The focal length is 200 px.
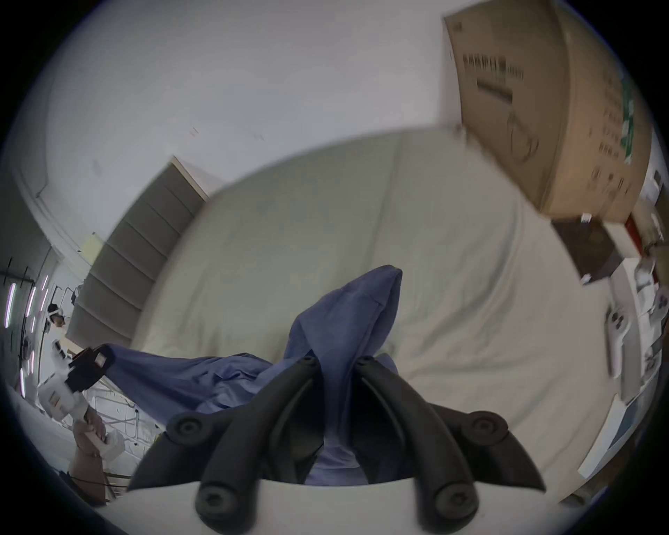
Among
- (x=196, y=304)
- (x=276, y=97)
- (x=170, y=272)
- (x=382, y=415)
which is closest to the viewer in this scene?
(x=382, y=415)

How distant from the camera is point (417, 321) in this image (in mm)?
287

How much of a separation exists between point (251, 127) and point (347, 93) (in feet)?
1.59

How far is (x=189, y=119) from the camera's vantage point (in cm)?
68.0

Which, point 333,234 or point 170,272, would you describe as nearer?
point 333,234

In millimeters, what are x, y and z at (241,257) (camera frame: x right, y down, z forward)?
(-277, -32, 550)

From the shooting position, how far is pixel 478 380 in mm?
202

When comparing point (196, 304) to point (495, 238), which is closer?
point (495, 238)

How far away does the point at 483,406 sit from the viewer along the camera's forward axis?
0.18 m

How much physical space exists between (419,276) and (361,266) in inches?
4.40

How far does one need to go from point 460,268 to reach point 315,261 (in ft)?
0.97

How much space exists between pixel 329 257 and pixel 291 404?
1.206ft

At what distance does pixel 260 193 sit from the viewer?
0.80 meters

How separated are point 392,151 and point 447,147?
20.6 centimetres

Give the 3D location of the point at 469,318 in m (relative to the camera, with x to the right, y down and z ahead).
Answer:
(0.210, 0.079, 0.257)

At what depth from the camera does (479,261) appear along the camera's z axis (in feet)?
0.98

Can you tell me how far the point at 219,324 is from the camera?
1.396 ft

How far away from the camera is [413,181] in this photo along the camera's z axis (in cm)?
48.2

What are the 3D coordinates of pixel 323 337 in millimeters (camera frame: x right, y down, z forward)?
(-6, 40, 110)

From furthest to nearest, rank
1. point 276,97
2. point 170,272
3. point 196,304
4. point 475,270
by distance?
1. point 170,272
2. point 276,97
3. point 196,304
4. point 475,270

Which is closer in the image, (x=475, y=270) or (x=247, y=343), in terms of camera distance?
(x=475, y=270)

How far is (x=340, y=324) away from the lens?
113 millimetres

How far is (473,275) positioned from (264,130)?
40.10 inches
